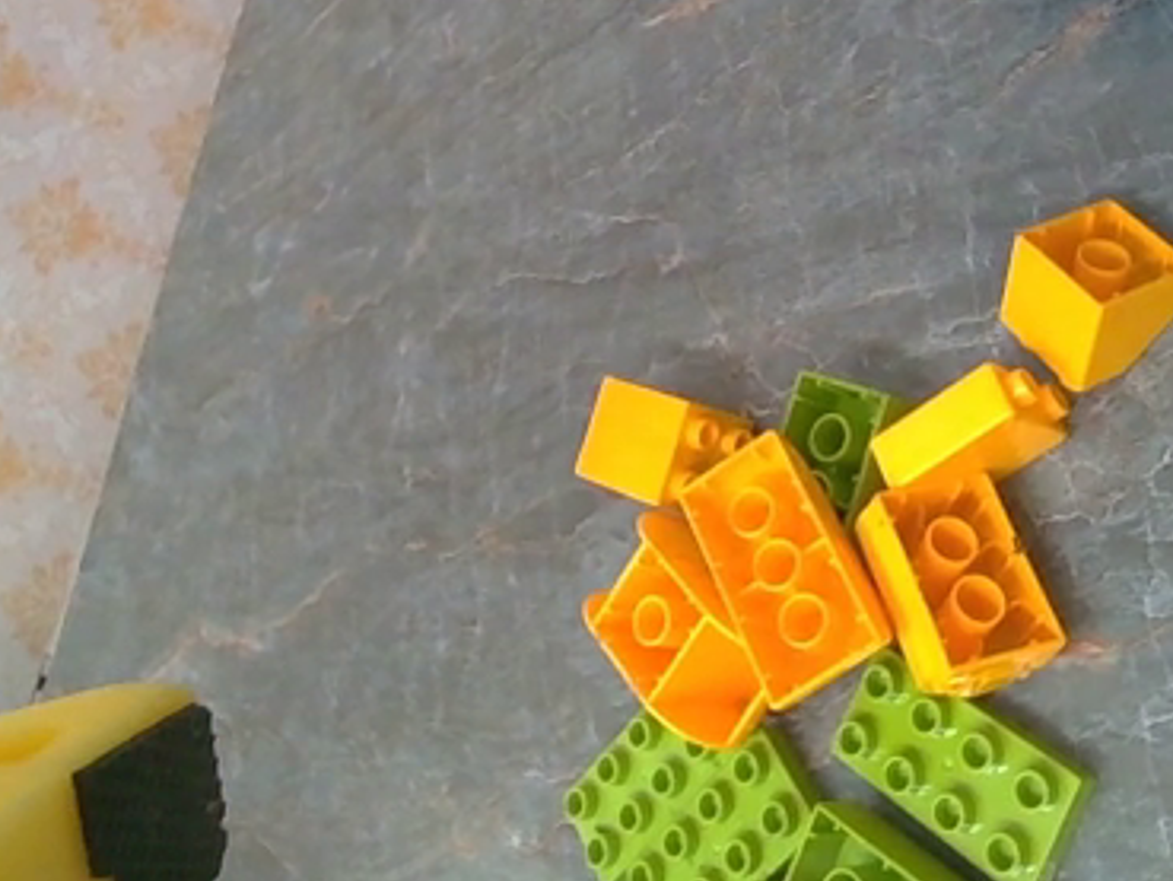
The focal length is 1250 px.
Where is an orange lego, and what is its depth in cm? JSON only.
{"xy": [780, 551], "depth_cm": 31.4}
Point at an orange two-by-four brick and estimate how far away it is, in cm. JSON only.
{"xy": [659, 624], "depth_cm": 33.8}
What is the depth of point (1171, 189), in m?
0.319
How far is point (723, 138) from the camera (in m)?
0.431
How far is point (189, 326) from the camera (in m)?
0.650
